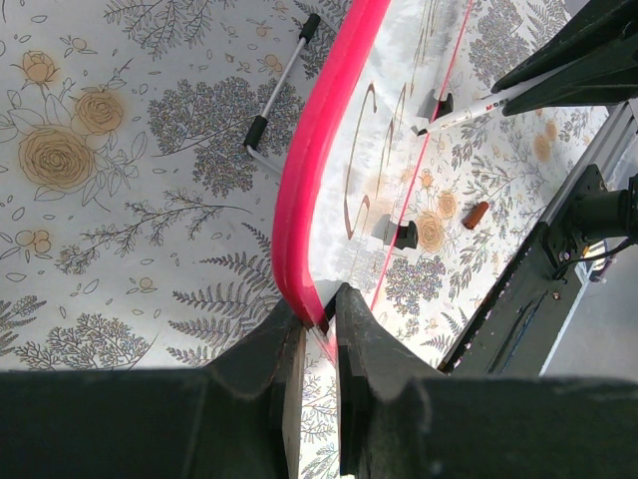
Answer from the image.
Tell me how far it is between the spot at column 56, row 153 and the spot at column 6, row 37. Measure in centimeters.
7.1
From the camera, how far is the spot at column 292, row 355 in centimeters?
8.6
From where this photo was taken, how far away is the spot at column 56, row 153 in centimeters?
26.4
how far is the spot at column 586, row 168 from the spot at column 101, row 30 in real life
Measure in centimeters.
64.5
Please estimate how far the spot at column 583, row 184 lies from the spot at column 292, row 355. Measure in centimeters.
66.3
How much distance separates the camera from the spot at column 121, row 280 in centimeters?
27.7
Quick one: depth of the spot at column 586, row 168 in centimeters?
62.8
